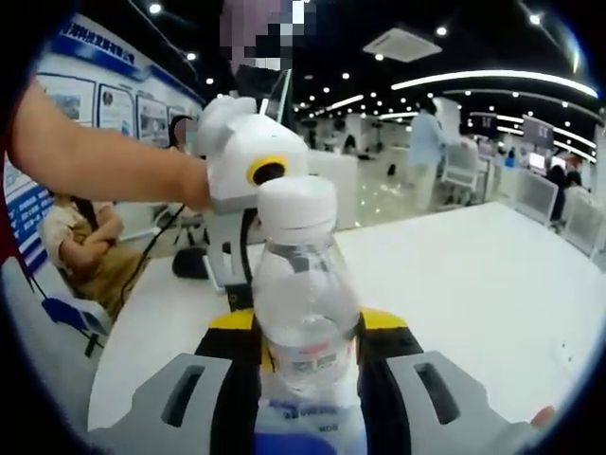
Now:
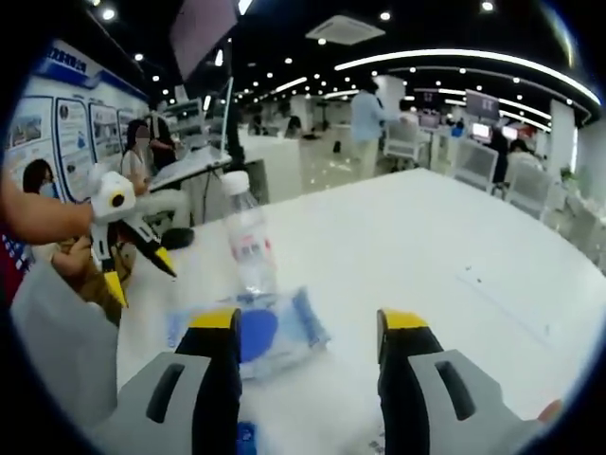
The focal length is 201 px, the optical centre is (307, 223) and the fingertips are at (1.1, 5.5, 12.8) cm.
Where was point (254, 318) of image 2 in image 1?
[294, 447]
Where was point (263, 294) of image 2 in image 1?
[317, 406]
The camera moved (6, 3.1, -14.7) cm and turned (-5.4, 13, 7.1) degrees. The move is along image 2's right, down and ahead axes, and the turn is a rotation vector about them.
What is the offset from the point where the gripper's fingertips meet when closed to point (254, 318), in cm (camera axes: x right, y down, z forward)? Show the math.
In image 1: (294, 447)
Lens distortion: too large to triangulate
Depth by eye ≈ 23.3 cm
Right of the camera ≈ -6.9 cm
Down from the camera ≈ 12.2 cm
Offset = (right, down, depth) - fingertips = (-6.9, 12.2, 23.3) - (1.1, 5.5, 12.8) = (-8.0, 6.7, 10.5) cm
Would the fingertips close on that exact spot? no
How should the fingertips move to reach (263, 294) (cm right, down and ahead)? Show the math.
In image 1: (317, 406)
Lens distortion: too large to triangulate
Depth by eye ≈ 27.5 cm
Right of the camera ≈ -6.3 cm
Down from the camera ≈ 10.3 cm
Offset = (right, down, depth) - fingertips = (-6.3, 10.3, 27.5) - (1.1, 5.5, 12.8) = (-7.4, 4.8, 14.7) cm
Would the fingertips close on that exact spot? no
